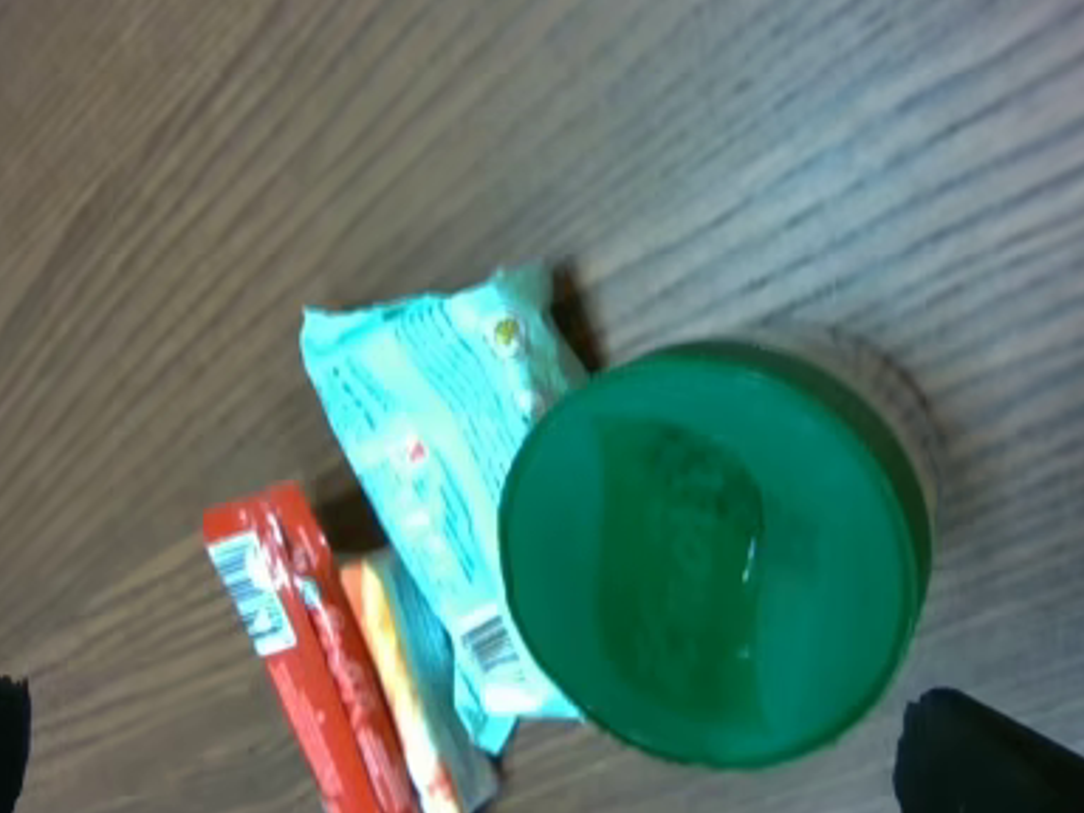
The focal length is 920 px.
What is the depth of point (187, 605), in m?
0.32
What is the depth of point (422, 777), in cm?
24.2
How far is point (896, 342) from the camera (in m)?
0.20
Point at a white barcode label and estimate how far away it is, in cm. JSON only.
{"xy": [238, 557], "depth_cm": 24.8}
